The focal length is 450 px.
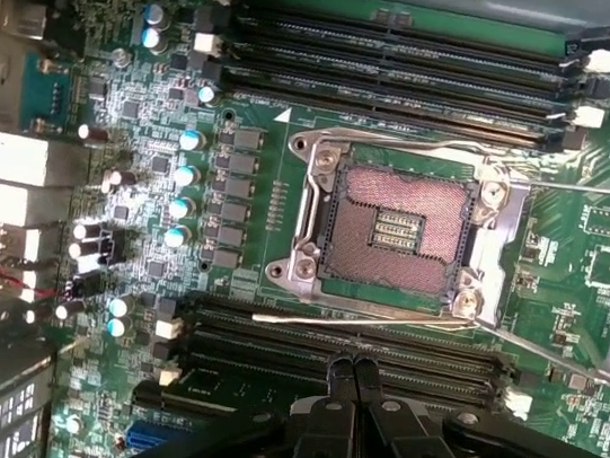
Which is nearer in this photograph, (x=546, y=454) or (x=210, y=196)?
(x=546, y=454)

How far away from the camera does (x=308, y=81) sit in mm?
185

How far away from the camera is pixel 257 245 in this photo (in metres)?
0.19

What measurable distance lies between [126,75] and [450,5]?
0.449ft

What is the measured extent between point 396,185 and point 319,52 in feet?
0.20

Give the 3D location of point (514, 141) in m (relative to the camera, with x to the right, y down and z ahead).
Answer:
(0.085, -0.035, 0.177)

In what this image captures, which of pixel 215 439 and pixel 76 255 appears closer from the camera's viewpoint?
pixel 215 439

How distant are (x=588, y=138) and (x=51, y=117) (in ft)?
0.74

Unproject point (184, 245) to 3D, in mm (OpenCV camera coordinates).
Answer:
(-53, 7, 197)

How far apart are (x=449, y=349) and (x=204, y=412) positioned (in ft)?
0.36

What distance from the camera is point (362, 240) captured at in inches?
7.38

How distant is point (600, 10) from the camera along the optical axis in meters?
0.15

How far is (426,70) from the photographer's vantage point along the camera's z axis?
0.18 meters

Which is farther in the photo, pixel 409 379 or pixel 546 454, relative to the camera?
pixel 409 379

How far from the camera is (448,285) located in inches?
7.29

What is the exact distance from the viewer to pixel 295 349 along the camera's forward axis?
19.4 centimetres

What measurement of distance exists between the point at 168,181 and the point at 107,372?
95mm

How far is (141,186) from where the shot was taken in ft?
0.65

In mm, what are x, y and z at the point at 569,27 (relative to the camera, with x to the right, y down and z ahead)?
(102, -78, 168)

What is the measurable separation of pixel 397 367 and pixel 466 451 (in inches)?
3.77

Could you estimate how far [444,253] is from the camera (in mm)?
185
